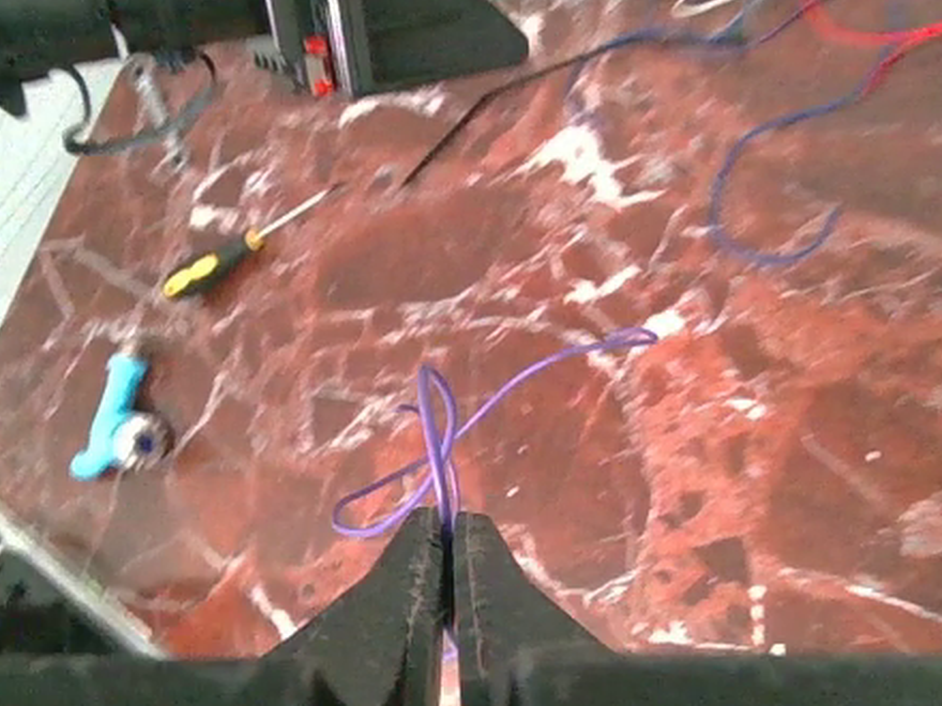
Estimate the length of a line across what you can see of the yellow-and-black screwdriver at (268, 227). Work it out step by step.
True span ≈ 14.5 cm
Edges: (165, 296), (327, 188)
Span in the image = √((327 - 165)² + (296 - 188)²) = 195 px
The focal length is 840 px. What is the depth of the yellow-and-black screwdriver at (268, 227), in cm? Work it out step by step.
Distance = focal length · true span / span in the image = 840 · 14.5 / 195 = 62.5 cm
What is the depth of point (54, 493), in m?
0.668
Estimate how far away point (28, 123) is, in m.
0.758
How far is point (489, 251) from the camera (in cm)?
52.0
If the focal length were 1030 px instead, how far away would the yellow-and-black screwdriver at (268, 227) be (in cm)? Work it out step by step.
Distance = focal length · true span / span in the image = 1030 · 14.5 / 195 = 76.6 cm
